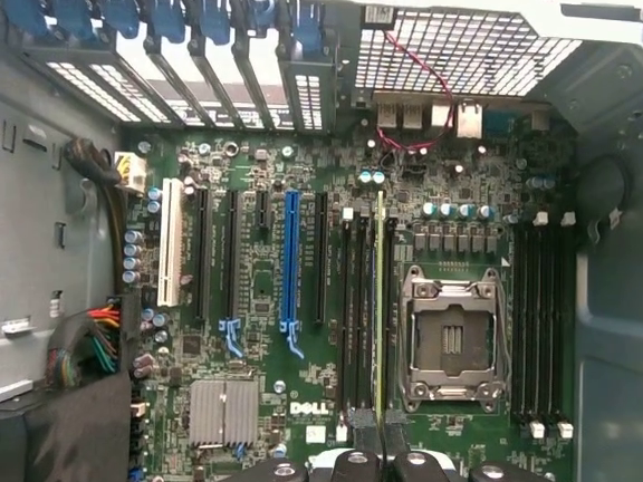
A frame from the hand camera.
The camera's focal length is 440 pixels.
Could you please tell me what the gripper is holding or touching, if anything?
The gripper appears to be holding a thin green circuit board seen edge-on, which looks like a memory module.
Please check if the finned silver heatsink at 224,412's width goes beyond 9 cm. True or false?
False.
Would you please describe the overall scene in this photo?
The photo looks down into an open desktop computer case with a green Dell motherboard inside. The board has a row of expansion slots on the left, including a white one and a blue one, and a processor socket on the right with long dark slots on both sides. Blue latches and perforated panels line the top, and bundled cables run along the left.
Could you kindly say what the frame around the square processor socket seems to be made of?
The frame around the processor socket seems to be made of silvery metal.
